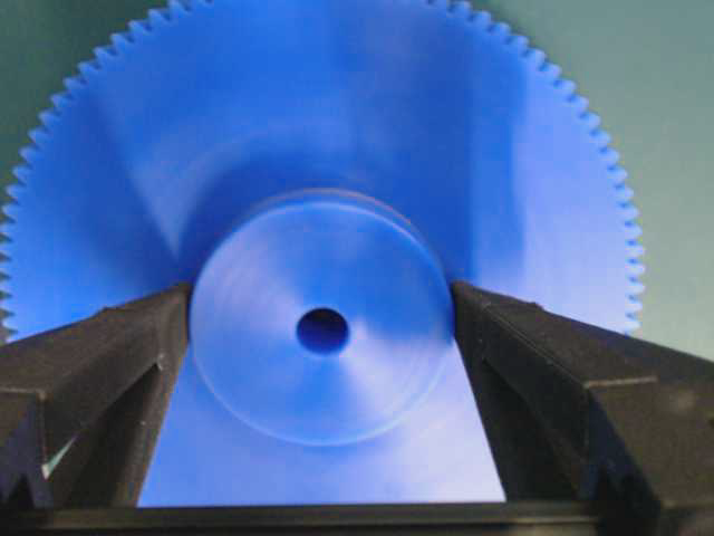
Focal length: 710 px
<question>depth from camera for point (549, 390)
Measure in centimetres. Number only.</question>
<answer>10.3</answer>
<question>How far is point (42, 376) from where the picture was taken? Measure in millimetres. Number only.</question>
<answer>104</answer>
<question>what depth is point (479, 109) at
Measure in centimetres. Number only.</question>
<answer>16.6</answer>
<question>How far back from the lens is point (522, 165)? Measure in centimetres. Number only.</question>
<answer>17.0</answer>
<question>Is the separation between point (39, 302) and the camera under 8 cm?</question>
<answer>nope</answer>
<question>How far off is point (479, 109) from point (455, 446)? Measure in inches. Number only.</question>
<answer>3.5</answer>
